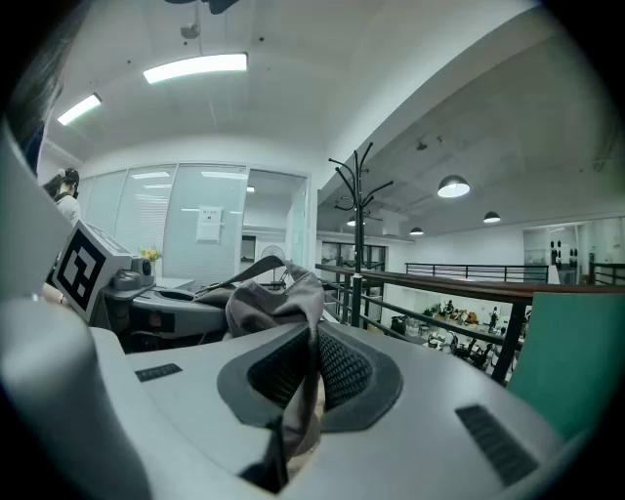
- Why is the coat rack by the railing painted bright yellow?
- The coat rack isn't yellow; it is black.
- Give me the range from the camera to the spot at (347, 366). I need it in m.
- approximately 0.07m
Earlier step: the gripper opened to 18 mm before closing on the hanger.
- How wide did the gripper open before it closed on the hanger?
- It opened to 18 mm.
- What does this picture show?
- A wide-angle view from a gripper holding a grey garment on a hanger, in an office-like space with glass partitions, a black coat rack and a railing overlooking a lower floor.
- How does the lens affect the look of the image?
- Strong fisheye distortion with dark corners
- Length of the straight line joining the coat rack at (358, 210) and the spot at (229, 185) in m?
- approximately 1.91m
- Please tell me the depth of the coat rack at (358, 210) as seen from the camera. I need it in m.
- approximately 0.77m
